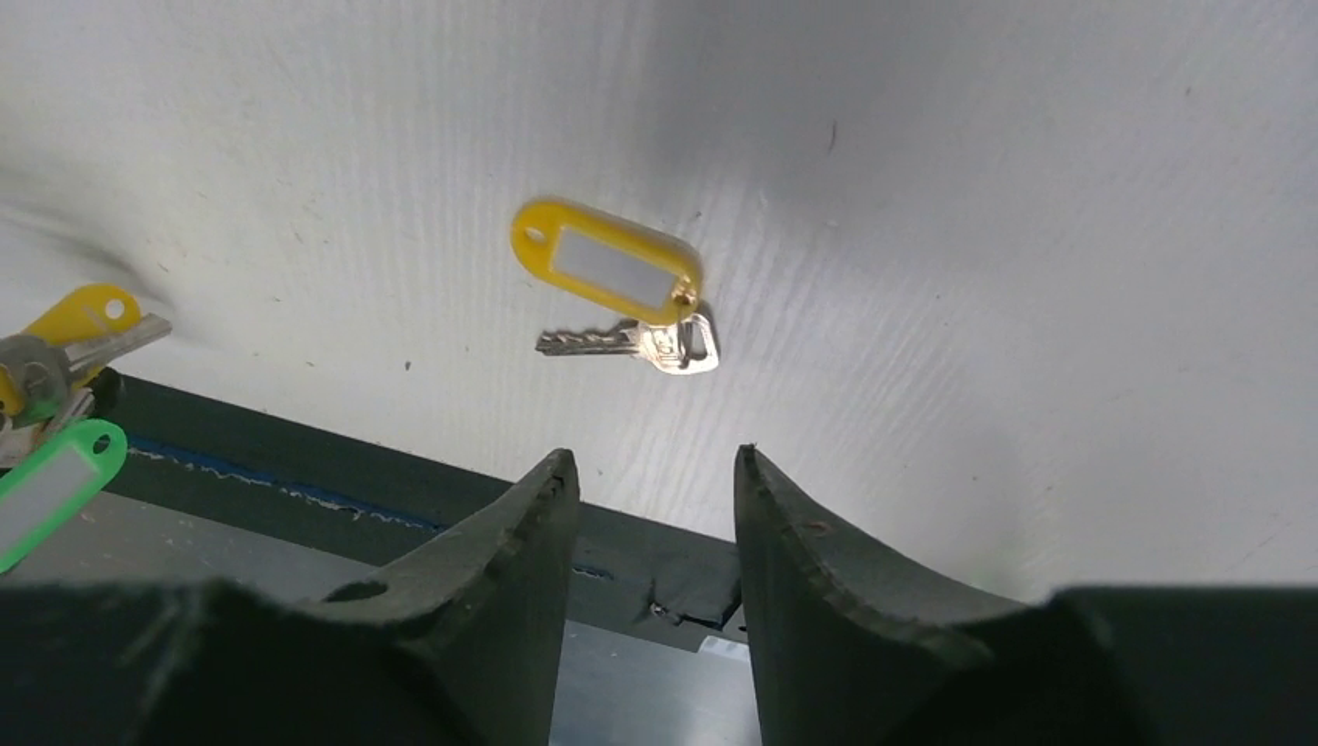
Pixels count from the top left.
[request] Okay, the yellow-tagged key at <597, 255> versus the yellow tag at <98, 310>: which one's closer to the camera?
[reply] the yellow-tagged key
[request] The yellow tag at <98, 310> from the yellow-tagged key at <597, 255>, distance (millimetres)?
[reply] ~159 mm
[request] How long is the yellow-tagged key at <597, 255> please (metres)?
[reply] ~0.047 m
